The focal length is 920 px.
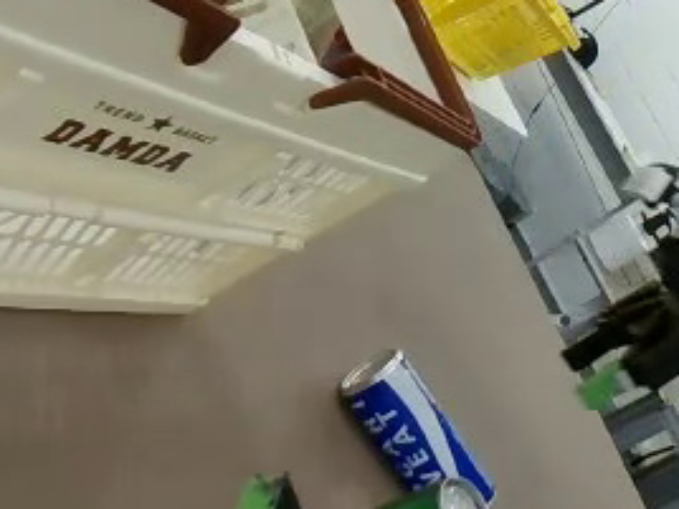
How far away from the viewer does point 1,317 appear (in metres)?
0.421

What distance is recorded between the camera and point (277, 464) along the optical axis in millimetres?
582

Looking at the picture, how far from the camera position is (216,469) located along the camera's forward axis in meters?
0.523

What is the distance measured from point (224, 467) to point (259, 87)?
28.7 cm

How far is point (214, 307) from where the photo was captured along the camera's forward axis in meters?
0.611

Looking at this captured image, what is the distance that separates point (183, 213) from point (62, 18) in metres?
0.177

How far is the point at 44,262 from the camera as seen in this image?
0.388 metres

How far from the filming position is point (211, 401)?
554 mm

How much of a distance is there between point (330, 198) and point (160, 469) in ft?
0.557

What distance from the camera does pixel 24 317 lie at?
1.435 feet

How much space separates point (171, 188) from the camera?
37.0 cm

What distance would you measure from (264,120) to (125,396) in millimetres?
210

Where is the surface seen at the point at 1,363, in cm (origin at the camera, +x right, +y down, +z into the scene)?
(-15.9, 5.2, 41.0)

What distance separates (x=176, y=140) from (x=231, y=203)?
0.083 metres

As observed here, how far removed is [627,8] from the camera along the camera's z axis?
3.890 meters

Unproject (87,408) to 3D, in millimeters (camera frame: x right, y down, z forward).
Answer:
(-128, 78, 450)

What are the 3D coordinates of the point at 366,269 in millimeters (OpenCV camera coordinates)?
(25, 15, 903)
